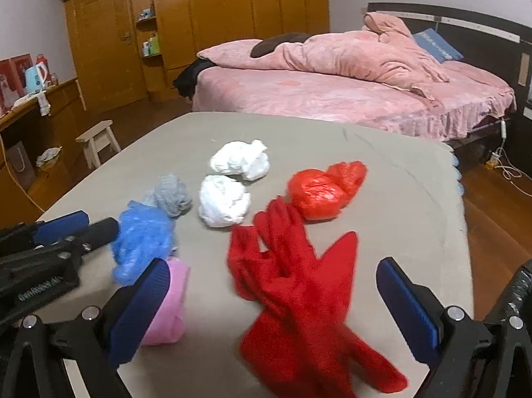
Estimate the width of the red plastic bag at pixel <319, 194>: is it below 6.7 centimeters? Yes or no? yes
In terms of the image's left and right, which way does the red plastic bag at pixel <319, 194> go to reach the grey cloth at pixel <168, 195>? left
